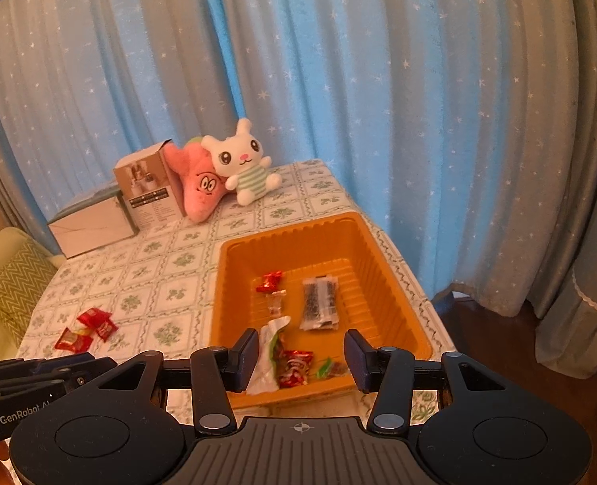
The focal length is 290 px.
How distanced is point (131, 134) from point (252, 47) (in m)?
0.561

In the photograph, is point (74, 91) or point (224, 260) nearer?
point (224, 260)

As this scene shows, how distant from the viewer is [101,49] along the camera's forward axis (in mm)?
701

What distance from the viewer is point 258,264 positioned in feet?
1.516

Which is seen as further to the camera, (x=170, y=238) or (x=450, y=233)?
(x=450, y=233)

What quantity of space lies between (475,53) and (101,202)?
1097mm

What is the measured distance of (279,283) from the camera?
1.475 ft

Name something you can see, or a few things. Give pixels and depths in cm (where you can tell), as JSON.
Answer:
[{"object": "green-patterned cushion", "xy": [8, 283]}, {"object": "orange tray", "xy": [381, 268], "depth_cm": 34.4}]

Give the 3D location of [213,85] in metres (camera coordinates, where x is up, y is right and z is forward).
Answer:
(0.434, -0.231, 0.716)

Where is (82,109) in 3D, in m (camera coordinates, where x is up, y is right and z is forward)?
(0.503, -0.780, 0.796)

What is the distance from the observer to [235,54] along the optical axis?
0.675 m

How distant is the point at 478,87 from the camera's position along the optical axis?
69.2 cm

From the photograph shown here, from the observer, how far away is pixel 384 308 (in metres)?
0.330

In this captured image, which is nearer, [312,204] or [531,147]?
[312,204]

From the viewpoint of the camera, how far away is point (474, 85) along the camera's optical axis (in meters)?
0.689

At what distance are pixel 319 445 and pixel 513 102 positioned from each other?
103.7 cm

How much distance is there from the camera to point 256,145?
655mm

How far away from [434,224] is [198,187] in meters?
0.757
